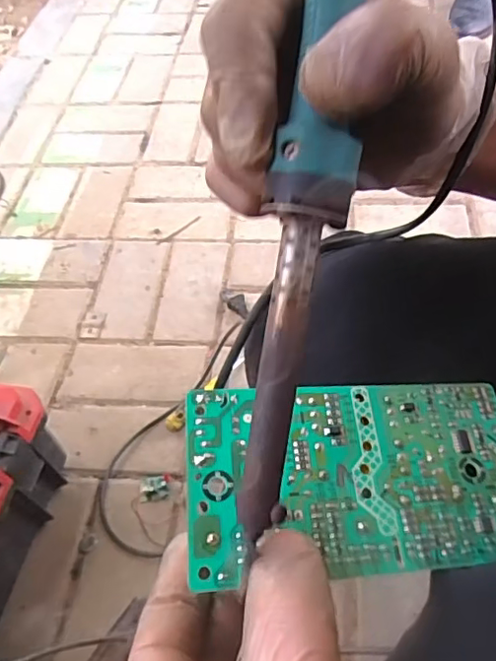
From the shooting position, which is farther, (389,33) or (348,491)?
(348,491)

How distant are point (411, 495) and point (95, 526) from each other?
0.553 metres

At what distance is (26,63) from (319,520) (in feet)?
4.399

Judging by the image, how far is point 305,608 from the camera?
15.2 centimetres

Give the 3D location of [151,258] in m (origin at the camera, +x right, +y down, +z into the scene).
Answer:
(-0.149, -0.116, 0.915)

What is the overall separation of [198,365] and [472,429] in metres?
0.602

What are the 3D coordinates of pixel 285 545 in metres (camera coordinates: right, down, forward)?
(0.012, 0.065, 0.177)

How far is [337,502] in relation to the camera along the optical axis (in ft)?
0.639

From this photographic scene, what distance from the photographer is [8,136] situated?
113.1cm

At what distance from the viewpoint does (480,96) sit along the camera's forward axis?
223 millimetres

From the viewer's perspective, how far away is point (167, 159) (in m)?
1.058

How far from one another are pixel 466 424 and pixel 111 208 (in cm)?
88.0

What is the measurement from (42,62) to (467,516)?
4.395ft

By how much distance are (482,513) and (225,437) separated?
0.094 meters

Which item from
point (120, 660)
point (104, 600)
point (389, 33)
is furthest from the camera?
point (104, 600)

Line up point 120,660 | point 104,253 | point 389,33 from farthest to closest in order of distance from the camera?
1. point 104,253
2. point 120,660
3. point 389,33

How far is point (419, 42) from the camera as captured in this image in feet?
0.476

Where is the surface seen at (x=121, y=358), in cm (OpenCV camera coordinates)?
(-17.1, 3.6, 81.6)

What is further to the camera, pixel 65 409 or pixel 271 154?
pixel 65 409

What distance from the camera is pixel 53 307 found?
2.885 ft

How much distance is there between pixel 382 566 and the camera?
0.609 ft

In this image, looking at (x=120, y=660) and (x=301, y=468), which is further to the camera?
(x=120, y=660)

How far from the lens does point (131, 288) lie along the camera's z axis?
0.889 m
